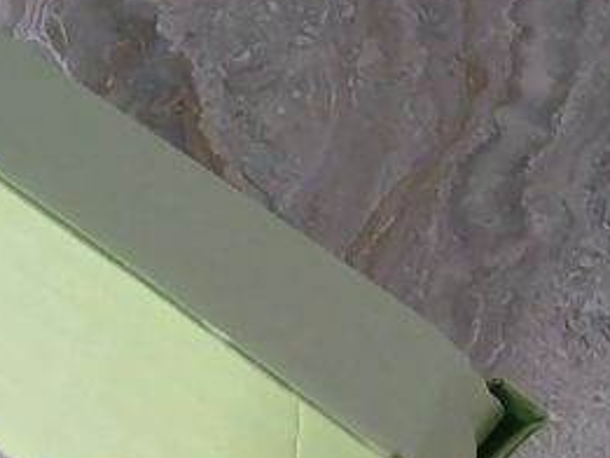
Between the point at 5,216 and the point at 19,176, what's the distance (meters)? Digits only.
0.004
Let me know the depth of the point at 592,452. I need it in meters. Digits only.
0.241
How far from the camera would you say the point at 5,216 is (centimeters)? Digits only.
9.7
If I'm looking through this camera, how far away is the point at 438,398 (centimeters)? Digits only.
8.8
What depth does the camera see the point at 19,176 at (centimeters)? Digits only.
9.7
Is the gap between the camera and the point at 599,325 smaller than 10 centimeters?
no
